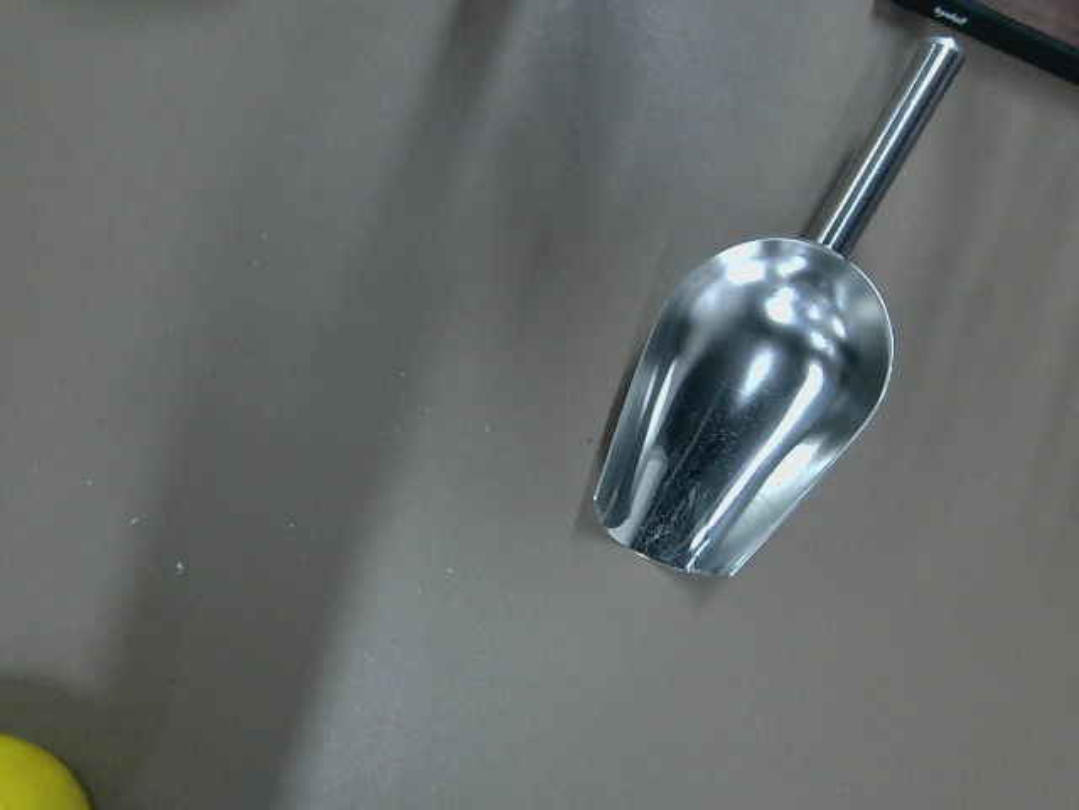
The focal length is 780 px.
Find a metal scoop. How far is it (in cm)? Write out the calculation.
Location: (766, 361)
Edge pixels: (734, 246), (887, 378)
Span in the image = √((887 - 734)² + (378 - 246)²) = 202 px
True span ≈ 8.2 cm
Distance from the camera = focal length × true span / span in the image = 780 × 8.2 / 202 = 31.7 cm
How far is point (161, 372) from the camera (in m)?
0.33
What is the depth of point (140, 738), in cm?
32.7
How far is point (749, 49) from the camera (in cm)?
35.4
